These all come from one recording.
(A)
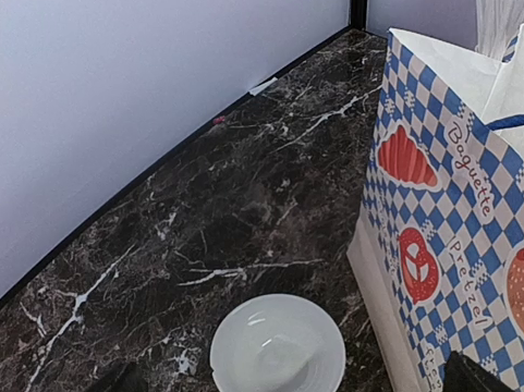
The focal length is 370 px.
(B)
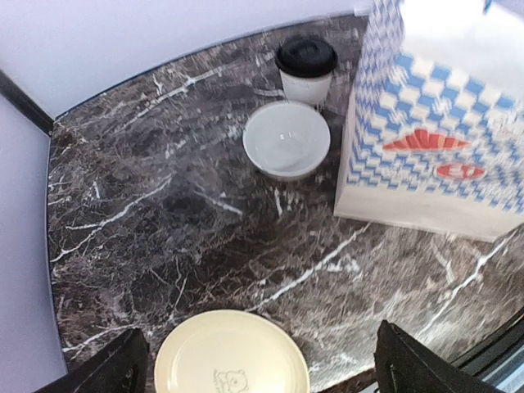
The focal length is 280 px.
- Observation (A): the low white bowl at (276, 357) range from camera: 34 centimeters
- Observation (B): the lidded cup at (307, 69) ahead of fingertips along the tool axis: 32 centimeters
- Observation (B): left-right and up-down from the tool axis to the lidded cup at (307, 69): 6 centimeters to the right, then 10 centimeters up
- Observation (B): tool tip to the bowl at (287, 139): 36 centimeters
